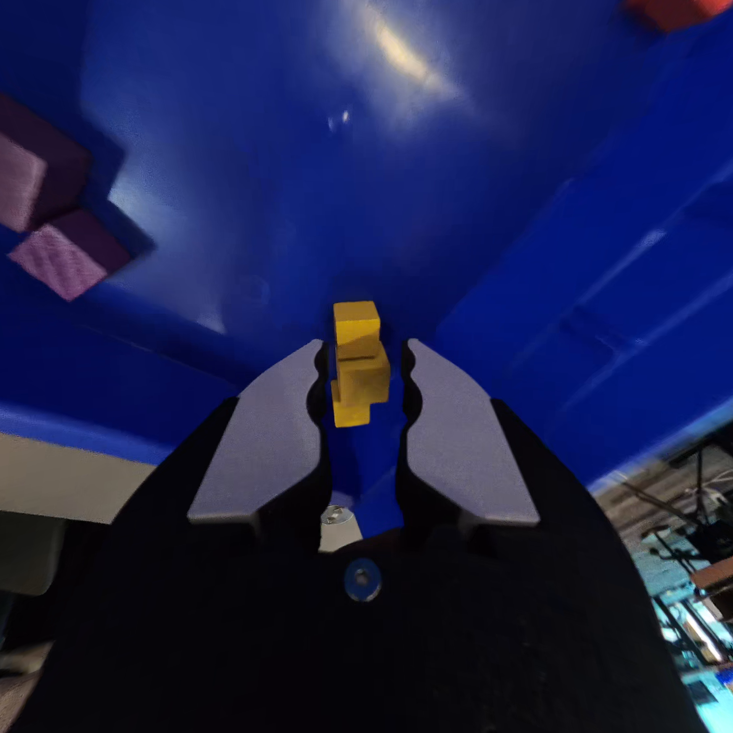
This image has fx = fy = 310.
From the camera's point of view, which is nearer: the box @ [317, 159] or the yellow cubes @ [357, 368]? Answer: The box
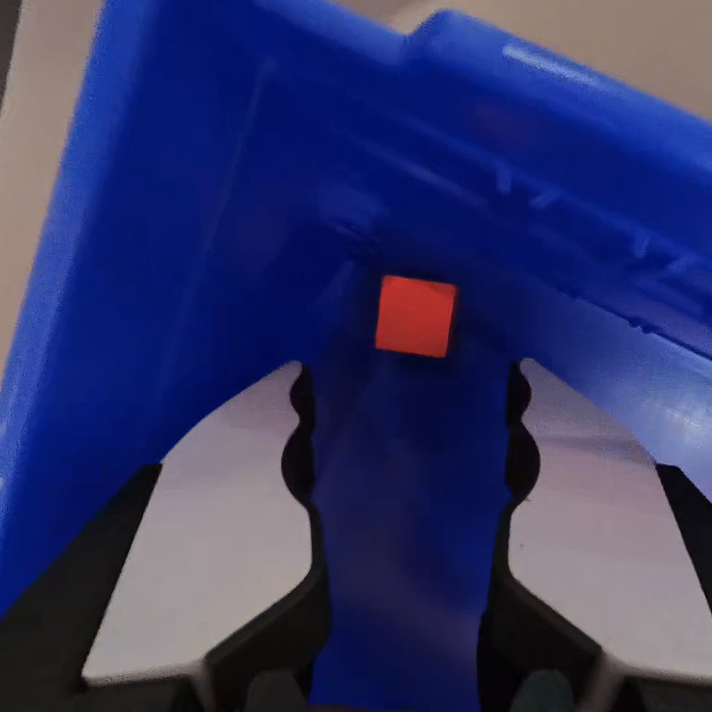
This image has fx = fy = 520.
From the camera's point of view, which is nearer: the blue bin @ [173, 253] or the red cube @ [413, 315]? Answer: The blue bin
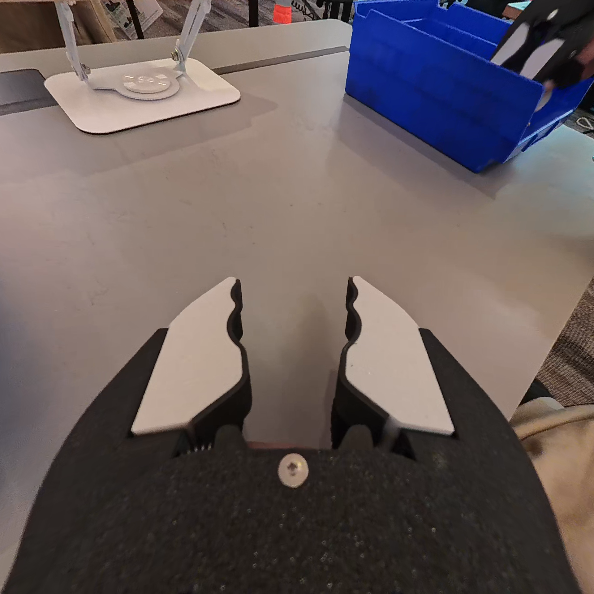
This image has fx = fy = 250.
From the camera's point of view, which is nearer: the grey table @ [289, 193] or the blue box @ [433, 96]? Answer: The grey table
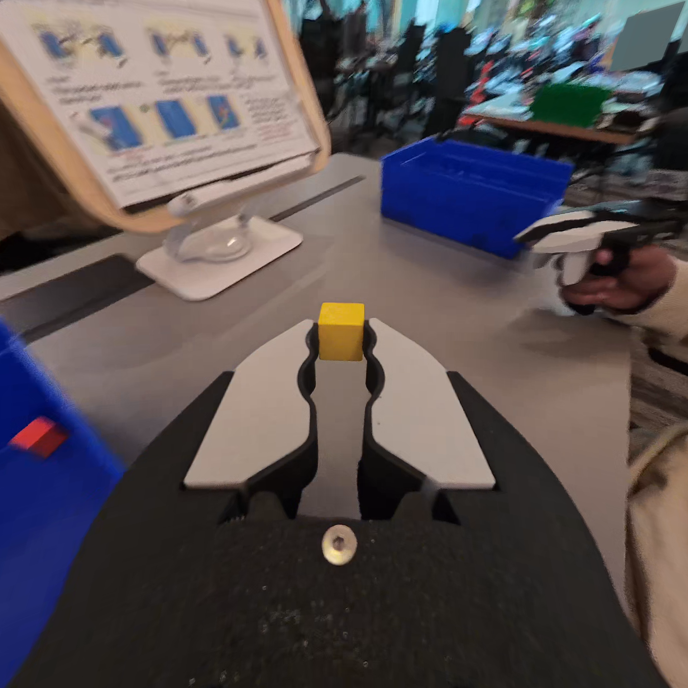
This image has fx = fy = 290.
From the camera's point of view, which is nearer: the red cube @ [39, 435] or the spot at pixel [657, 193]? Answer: The red cube @ [39, 435]
